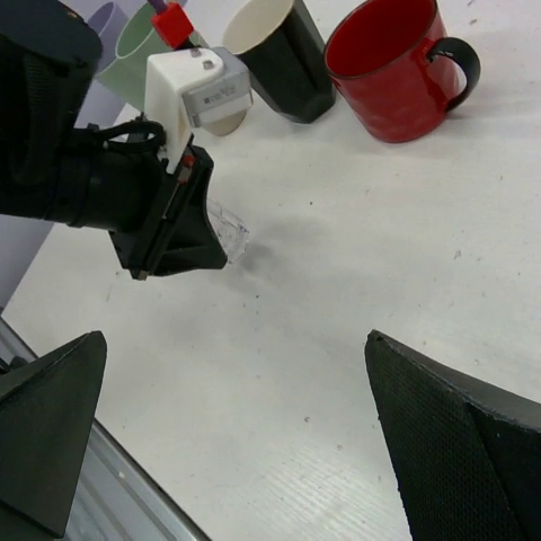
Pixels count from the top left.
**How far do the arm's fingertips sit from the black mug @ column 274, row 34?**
The black mug @ column 274, row 34 is 31.7cm away.

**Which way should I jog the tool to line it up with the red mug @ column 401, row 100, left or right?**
I'd say right.

